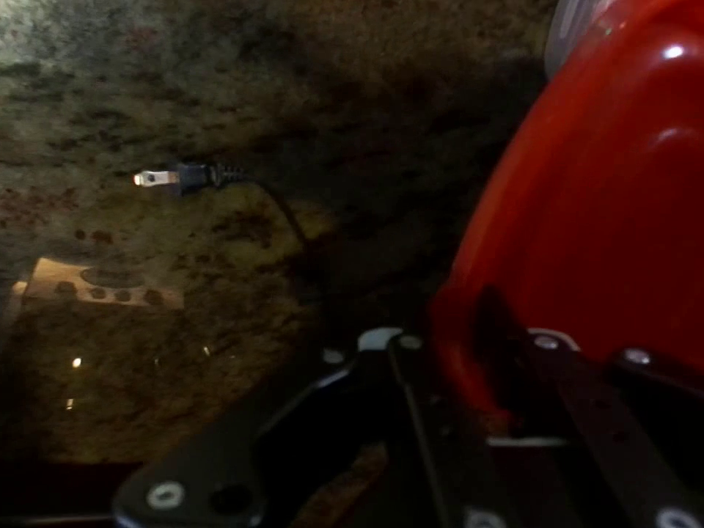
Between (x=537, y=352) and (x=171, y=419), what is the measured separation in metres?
0.314

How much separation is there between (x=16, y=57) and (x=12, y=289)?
125 mm

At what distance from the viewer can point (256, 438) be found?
0.309 feet

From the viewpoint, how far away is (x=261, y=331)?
36.0 centimetres

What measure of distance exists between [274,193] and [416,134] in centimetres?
9.2

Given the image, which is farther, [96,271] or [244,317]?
[244,317]

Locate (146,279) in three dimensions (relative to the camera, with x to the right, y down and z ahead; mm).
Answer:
(-122, 9, 318)

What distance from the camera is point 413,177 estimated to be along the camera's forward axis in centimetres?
33.8

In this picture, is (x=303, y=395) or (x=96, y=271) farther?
(x=96, y=271)

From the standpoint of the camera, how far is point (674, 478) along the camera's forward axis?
0.077 metres

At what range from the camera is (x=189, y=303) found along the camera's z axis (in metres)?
0.335

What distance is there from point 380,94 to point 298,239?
0.098 meters

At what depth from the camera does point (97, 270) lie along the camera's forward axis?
1.009ft

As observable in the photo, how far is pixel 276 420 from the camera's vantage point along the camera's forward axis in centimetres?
9.9

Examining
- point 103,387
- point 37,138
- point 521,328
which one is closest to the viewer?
point 521,328

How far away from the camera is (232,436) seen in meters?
0.095

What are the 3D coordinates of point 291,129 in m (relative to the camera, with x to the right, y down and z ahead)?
(-0.034, -0.075, 0.302)

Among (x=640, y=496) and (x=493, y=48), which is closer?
(x=640, y=496)

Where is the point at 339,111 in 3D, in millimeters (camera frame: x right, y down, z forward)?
(-7, -86, 304)

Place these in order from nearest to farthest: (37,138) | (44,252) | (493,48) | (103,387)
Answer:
(37,138) < (44,252) < (493,48) < (103,387)

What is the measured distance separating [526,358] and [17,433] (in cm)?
34.7

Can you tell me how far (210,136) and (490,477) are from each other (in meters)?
0.254

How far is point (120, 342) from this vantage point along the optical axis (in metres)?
0.334
